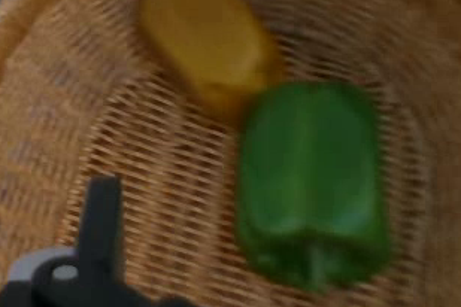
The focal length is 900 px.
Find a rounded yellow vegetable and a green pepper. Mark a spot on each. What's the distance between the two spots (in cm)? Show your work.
Rounded yellow vegetable: at (205, 32), depth: about 43.2 cm
Green pepper: at (311, 213), depth: about 36.5 cm
Gap in the image plane: about 8.4 cm
Depth gap = 43.2 - 36.5 = 6.7 cm
Distance = sqrt(gap in the image plane^2 + depth gap^2) = sqrt(8.4^2 + 6.7^2) = 10.7 cm
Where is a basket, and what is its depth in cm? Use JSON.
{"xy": [370, 2], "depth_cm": 45.4}
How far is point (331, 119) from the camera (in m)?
0.39
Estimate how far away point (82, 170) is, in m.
0.46
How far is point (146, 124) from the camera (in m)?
0.47
